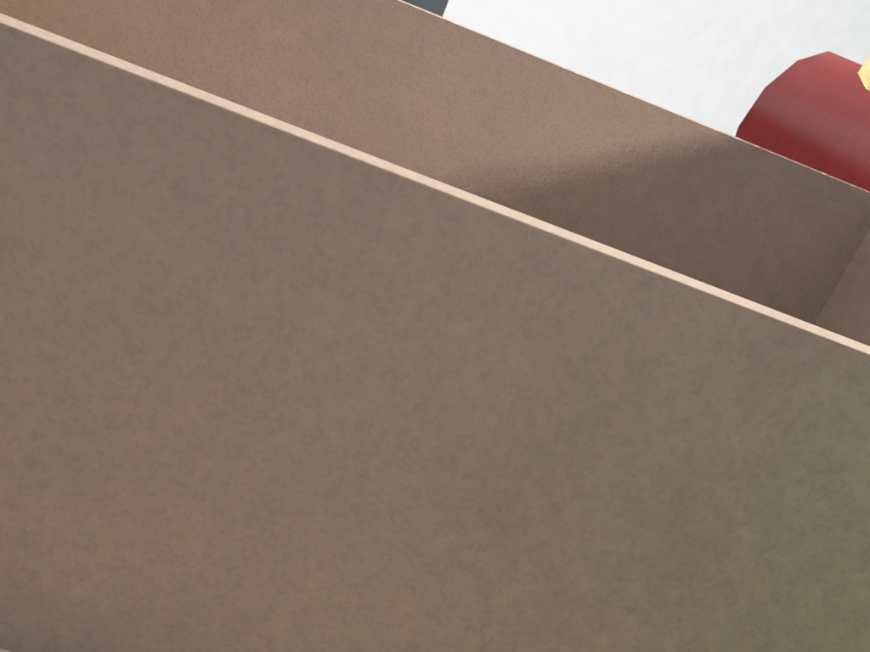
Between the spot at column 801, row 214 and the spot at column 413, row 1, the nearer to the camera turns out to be the spot at column 801, row 214.
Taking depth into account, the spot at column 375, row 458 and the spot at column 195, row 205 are 5.6 cm apart.
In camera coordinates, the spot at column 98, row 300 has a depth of 17.7 cm.
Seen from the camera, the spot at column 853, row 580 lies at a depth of 20.1 cm.
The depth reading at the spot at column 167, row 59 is 41.0 cm.
